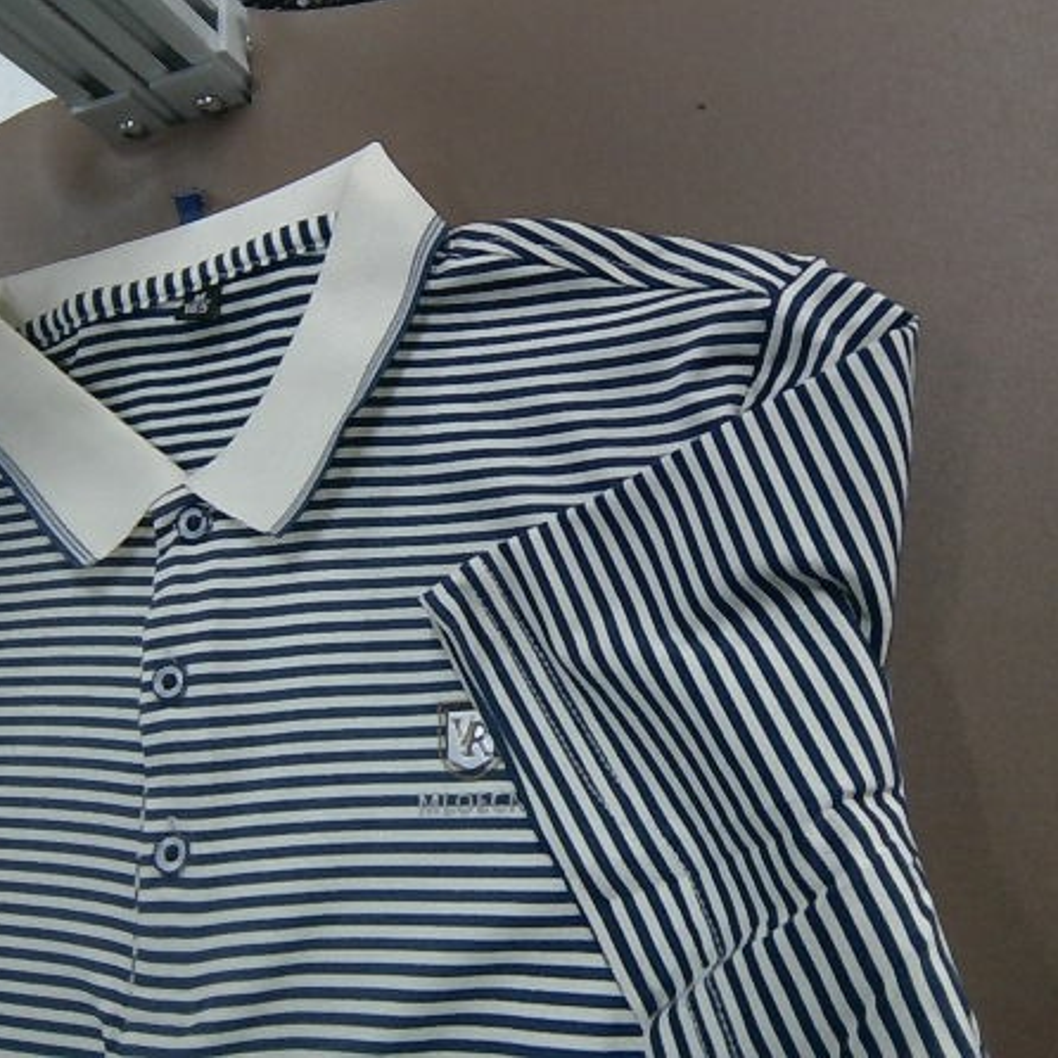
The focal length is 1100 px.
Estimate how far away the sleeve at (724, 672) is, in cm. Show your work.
Real size ≈ 11.2 cm
Edge pixels: (472, 695), (883, 658)
Size in pixels = √((883 − 472)² + (695 − 658)²) = 413 px
Distance = focal length × real size / size in pixels = 1100 × 11.2 / 413 = 29.8 cm
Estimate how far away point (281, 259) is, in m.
0.364
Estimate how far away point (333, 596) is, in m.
0.330
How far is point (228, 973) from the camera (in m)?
0.303
